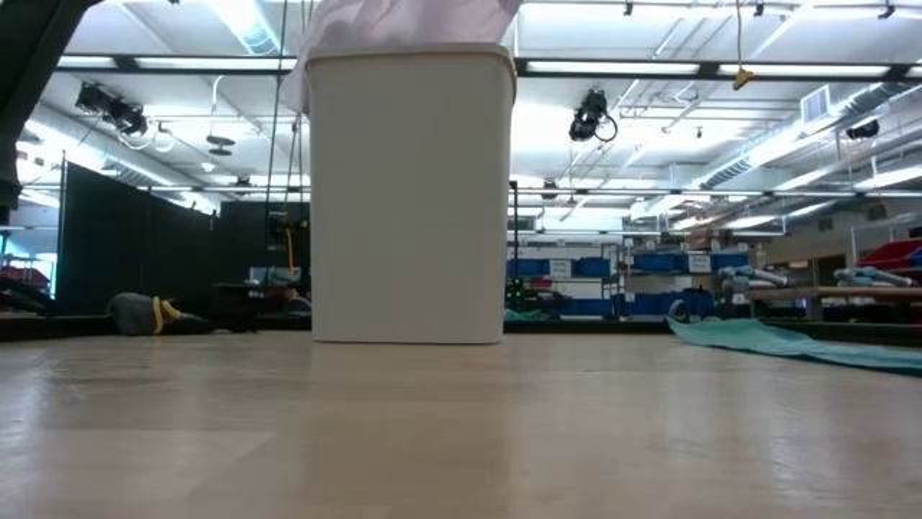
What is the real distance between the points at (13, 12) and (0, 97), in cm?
7.5
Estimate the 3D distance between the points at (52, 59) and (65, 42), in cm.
2.2
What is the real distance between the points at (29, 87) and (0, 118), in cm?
3.9
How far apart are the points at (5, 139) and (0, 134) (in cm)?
0.7
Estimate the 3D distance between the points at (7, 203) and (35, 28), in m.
0.153
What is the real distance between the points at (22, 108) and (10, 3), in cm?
8.5
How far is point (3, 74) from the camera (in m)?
0.389
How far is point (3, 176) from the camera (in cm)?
39.7
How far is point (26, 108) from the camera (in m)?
0.417
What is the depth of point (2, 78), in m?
0.389
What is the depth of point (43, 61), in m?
0.416
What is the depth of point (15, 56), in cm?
39.3
